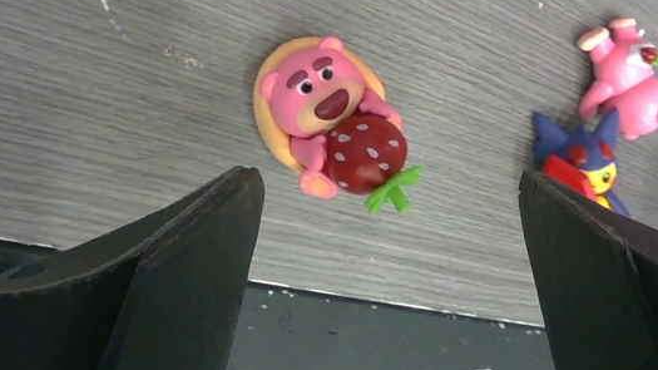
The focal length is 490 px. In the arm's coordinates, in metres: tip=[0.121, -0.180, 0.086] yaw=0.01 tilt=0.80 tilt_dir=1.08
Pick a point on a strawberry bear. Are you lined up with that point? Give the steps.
Strawberry bear: at (326, 131)
Spot straight below the gripper: (357, 167)
Offset right in the image ~ -0.005 m
Offset up in the image ~ 0.010 m
Image right, in the arm's axes = (cos(yaw), sin(yaw)) = (cos(0.01), sin(0.01)) = (1.000, 0.010)
Image up, in the arm's axes = (-sin(yaw), cos(yaw)) = (-0.010, 1.000)
Move = offset right * image right + offset up * image up = -0.005 * (1.000, 0.010) + 0.010 * (-0.010, 1.000) = (-0.005, 0.010) m
New position = tip + move = (0.121, -0.180) + (-0.005, 0.010) = (0.116, -0.170) m
Distance to move = sqrt((-0.005)**2 + 0.010**2) = 0.011 m
Lined up (within 0.02 m)? 0.011 < 0.02, so yes
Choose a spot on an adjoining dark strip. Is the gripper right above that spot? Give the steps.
Adjoining dark strip: at (375, 356)
Spot straight below the gripper: (357, 167)
Offset right in the image ~ 0.030 m
Offset up in the image ~ -0.119 m
Image right, in the arm's axes = (cos(yaw), sin(yaw)) = (cos(0.01), sin(0.01)) = (1.000, 0.010)
Image up, in the arm's axes = (-sin(yaw), cos(yaw)) = (-0.010, 1.000)
Move = offset right * image right + offset up * image up = 0.030 * (1.000, 0.010) + (-0.119) * (-0.010, 1.000) = (0.031, -0.119) m
New position = tip + move = (0.121, -0.180) + (0.031, -0.119) = (0.152, -0.299) m
Distance to move = sqrt(0.031**2 + (-0.119)**2) = 0.123 m
Lined up (within 0.02 m)? 0.123 >= 0.02, so no
